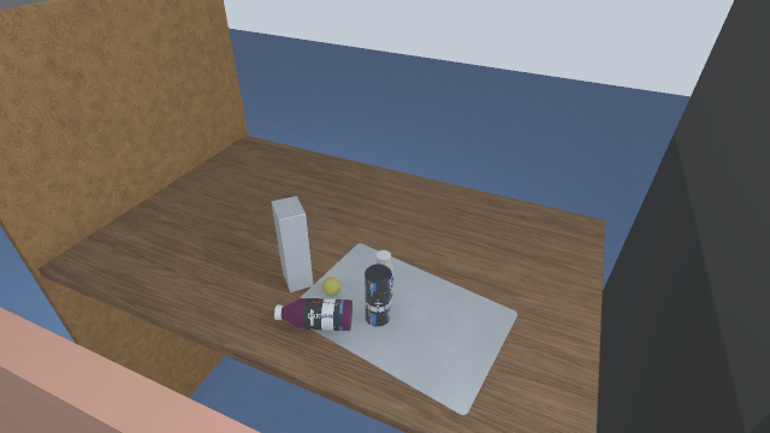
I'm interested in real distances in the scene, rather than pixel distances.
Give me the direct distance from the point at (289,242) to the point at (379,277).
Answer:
21 cm
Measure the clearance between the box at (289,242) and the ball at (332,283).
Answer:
3 cm
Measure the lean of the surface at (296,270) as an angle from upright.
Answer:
0°
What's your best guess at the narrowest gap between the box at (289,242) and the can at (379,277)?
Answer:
15 cm
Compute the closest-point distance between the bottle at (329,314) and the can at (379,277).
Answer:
3 cm
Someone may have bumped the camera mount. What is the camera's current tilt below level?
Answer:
37°
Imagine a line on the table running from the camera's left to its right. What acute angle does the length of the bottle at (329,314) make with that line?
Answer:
2°
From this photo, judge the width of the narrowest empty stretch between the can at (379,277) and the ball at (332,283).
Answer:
8 cm
